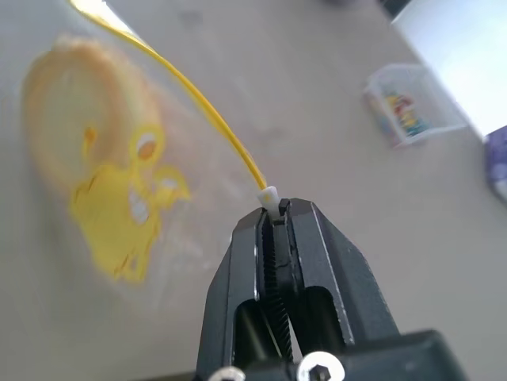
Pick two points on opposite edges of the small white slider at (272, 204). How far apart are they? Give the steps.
True span ≈ 1.0 cm
Endpoints: (264, 188), (279, 218)
Apparent span = √((279 - 264)² + (218 - 188)²) = 34 px
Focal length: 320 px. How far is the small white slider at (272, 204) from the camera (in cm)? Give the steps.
Distance = focal length × true span / apparent span = 320 × 1.0 / 34 = 9.4 cm
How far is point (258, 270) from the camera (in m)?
0.070
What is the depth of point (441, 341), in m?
0.046
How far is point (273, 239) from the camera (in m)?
0.082
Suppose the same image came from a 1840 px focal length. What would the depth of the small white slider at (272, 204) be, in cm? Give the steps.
Distance = focal length × true span / apparent span = 1840 × 1.0 / 34 = 54.1 cm
